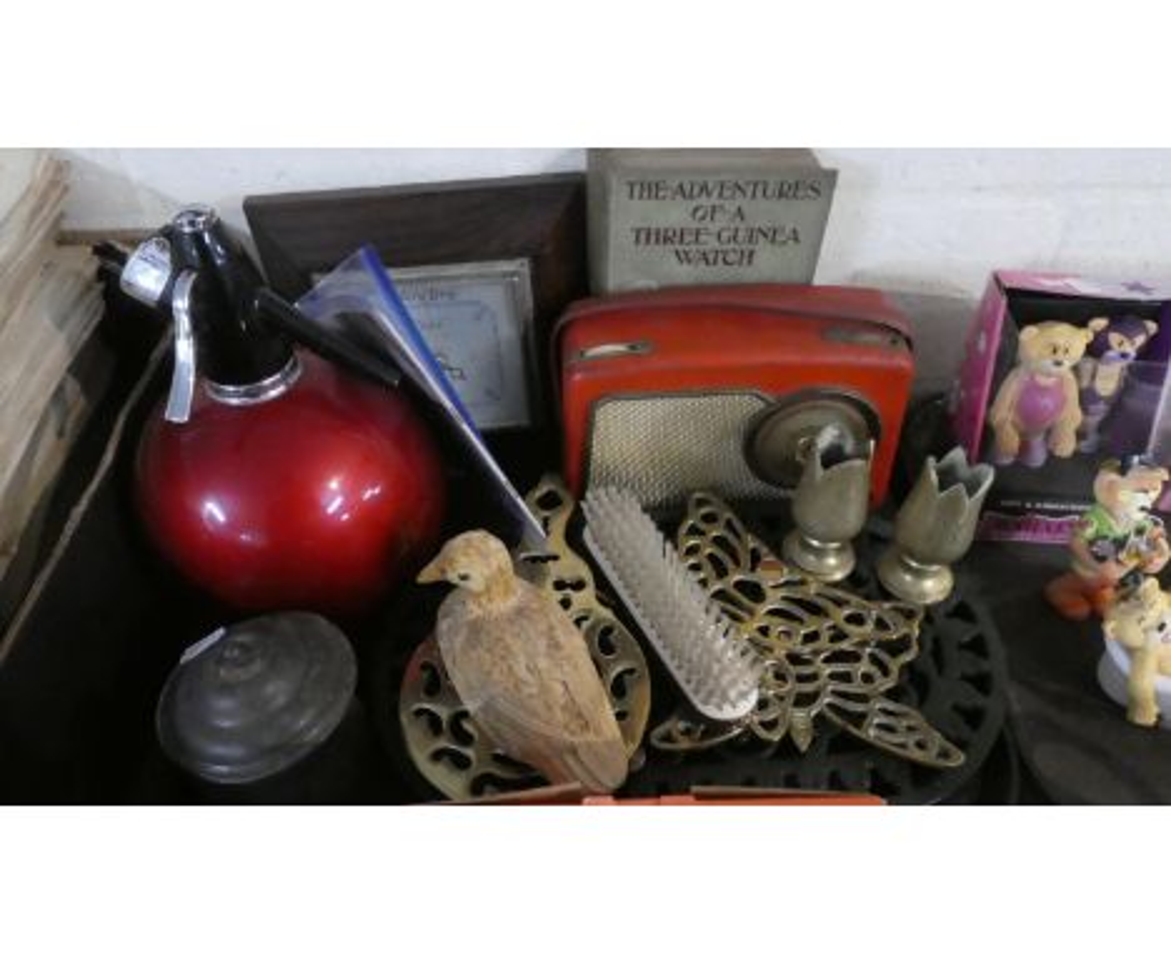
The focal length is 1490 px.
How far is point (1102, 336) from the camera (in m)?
0.953
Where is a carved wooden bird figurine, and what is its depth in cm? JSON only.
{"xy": [524, 666], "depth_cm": 83.3}
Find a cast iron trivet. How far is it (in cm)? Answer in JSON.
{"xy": [829, 754], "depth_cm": 89.0}
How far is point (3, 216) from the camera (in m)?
0.904
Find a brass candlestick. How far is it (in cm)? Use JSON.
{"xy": [934, 529], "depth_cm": 91.5}
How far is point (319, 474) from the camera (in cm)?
86.9
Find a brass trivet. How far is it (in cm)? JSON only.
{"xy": [454, 722], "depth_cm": 90.4}
